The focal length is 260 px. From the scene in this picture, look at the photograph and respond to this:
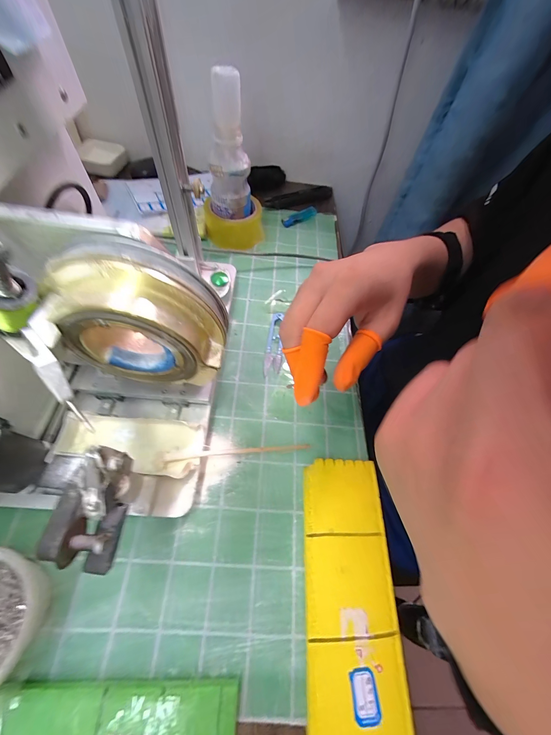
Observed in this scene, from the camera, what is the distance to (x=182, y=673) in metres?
0.211

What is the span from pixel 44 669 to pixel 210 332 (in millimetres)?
294

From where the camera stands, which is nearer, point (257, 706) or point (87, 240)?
point (87, 240)

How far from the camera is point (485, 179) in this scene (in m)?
0.477

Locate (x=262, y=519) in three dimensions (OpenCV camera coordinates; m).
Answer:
(-0.013, 0.157, 0.270)

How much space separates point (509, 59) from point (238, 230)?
1.413 feet

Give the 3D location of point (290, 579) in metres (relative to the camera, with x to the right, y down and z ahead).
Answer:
(0.015, 0.202, 0.249)

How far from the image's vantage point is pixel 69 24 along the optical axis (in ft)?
0.992

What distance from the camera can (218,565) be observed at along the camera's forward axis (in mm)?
249

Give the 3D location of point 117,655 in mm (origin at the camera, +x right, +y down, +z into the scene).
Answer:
(-129, 236, 214)

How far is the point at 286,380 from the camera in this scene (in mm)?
347

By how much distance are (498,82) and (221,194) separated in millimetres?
423

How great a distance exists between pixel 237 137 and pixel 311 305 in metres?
0.318

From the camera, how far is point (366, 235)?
66.9 cm

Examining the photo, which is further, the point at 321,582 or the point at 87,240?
the point at 321,582

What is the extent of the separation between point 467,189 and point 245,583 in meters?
0.702

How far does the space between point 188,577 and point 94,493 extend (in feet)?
0.493

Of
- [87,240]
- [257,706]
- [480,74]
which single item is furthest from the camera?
[480,74]

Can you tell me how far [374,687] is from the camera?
209 mm

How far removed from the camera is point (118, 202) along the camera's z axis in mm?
450

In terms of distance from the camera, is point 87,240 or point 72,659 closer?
point 87,240

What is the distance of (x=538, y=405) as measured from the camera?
67 mm

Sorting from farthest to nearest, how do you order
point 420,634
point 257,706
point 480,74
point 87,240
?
point 480,74 → point 420,634 → point 257,706 → point 87,240
